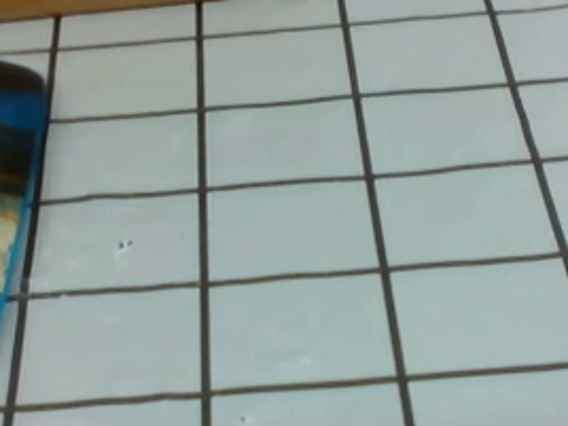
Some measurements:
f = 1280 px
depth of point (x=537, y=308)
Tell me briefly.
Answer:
324 mm or so.
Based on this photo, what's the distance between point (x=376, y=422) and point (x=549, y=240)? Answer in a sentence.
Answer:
That's roughly 79 mm.
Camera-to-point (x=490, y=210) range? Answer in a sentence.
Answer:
The depth is 354 mm.
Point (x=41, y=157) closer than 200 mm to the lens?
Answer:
no
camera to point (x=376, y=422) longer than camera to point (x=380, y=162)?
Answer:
no
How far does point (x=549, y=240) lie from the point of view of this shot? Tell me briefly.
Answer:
Close to 343 mm.
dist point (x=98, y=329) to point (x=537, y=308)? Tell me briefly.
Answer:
Close to 112 mm.
